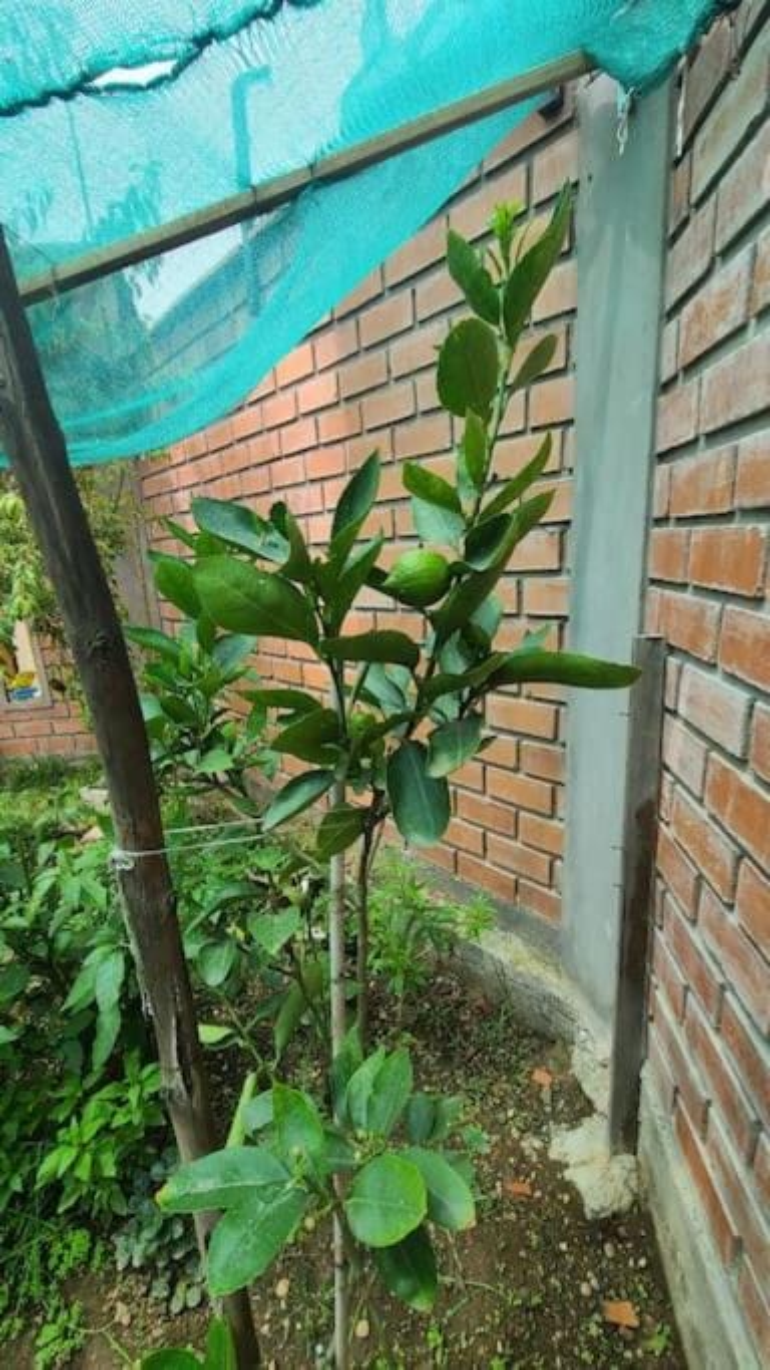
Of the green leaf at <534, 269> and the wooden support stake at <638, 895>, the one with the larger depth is the wooden support stake.
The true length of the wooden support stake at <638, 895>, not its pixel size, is 0.9 metres.
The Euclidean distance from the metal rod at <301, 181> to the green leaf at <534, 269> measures 0.6 metres.
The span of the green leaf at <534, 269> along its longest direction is 0.2 metres.
